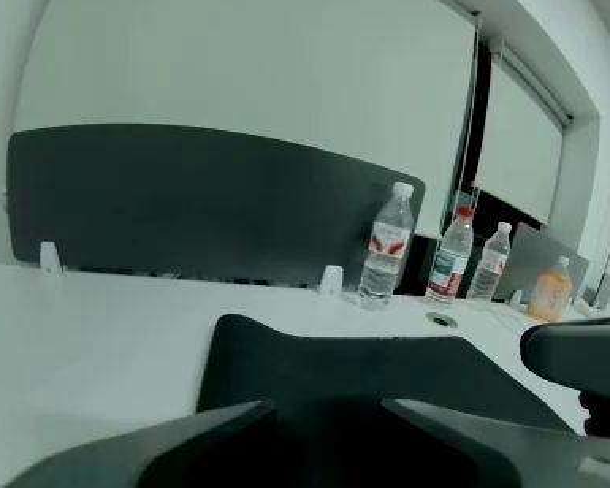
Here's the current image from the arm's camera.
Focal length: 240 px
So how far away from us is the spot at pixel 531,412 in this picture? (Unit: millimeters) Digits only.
165
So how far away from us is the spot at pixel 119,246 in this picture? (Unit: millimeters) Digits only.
362
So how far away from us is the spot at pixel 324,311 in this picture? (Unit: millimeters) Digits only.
377
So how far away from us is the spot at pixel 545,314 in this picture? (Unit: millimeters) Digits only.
474
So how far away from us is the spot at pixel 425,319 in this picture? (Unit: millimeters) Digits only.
402
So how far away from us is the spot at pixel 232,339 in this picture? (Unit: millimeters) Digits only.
241
